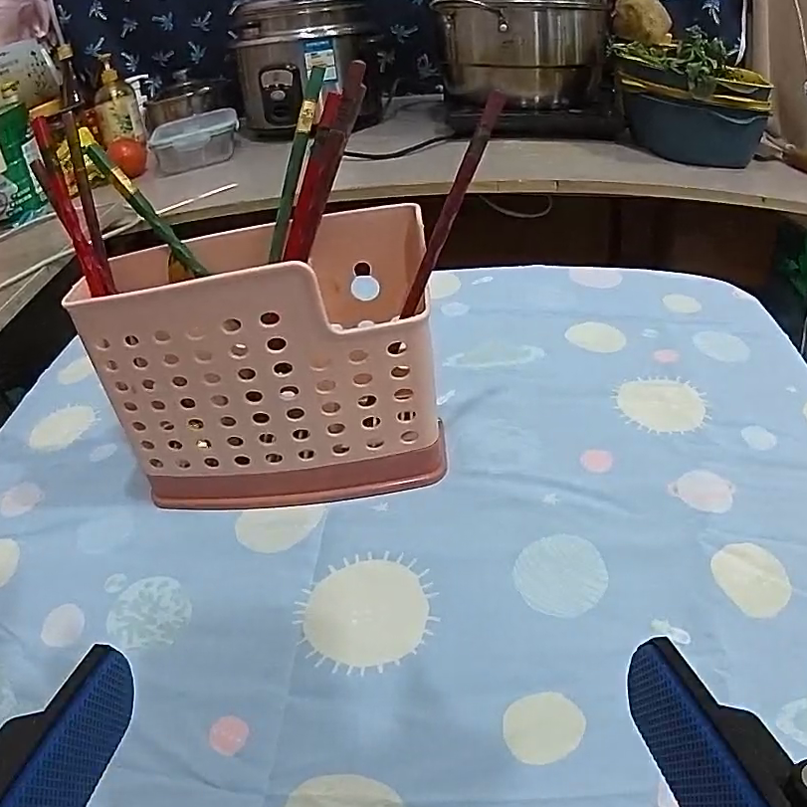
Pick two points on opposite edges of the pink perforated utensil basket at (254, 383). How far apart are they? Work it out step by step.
Actual size ≈ 15.9 cm
Edge pixels: (237, 230), (276, 506)
Size in the image = sqrt((276 - 237)^2 + (506 - 230)^2) = 279 px
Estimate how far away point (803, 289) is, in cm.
81.0
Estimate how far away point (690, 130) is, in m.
0.66
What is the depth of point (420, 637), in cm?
28.3
